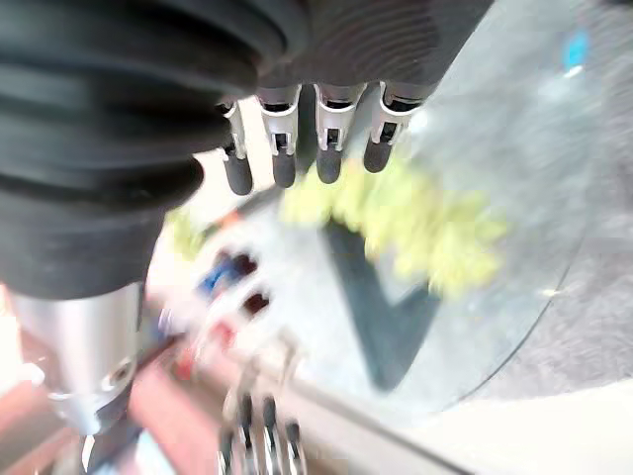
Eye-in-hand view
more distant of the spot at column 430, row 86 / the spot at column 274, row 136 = spot at column 274, row 136
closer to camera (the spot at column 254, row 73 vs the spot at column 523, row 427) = spot at column 254, row 73
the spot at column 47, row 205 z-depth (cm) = 4
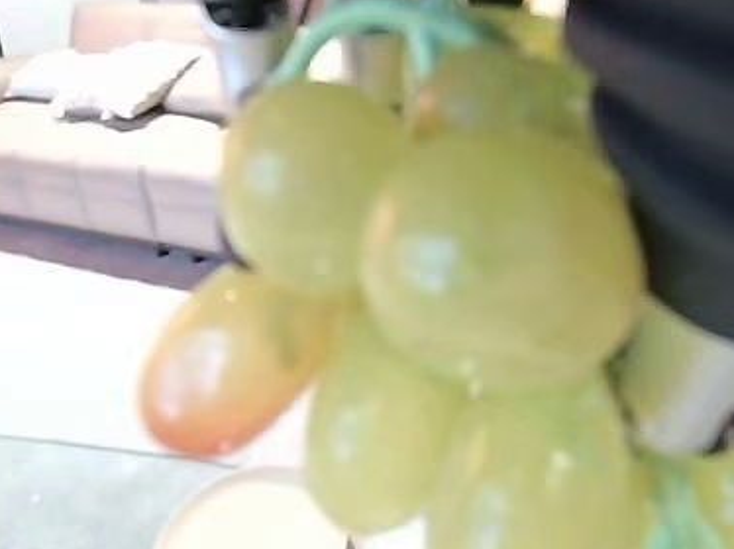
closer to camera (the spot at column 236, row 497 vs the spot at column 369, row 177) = spot at column 369, row 177
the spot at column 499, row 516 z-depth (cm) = 8
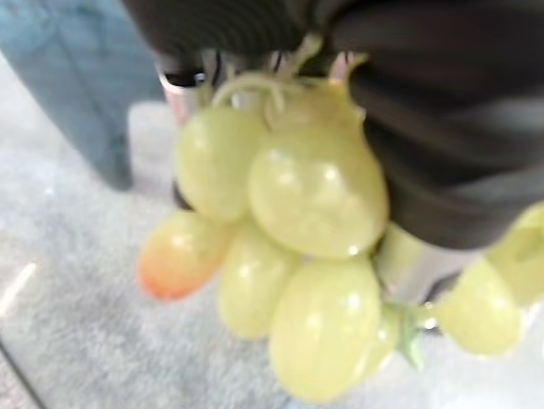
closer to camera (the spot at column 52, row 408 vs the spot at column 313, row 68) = spot at column 313, row 68
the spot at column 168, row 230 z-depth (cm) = 11
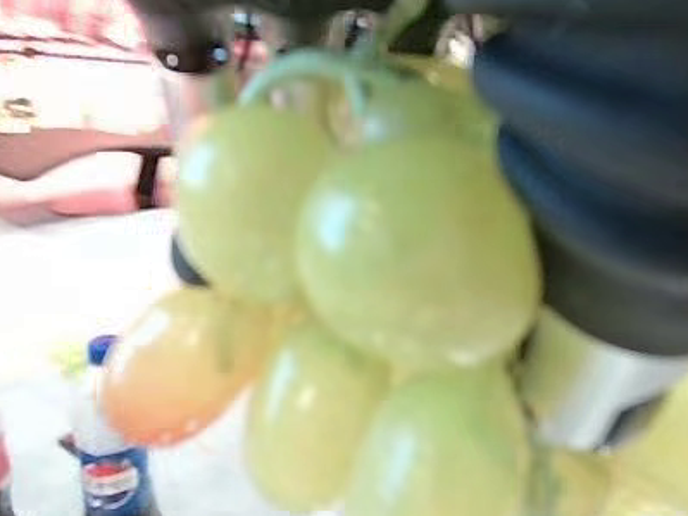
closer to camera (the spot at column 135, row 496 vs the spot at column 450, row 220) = spot at column 450, row 220
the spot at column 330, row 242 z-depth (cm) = 7
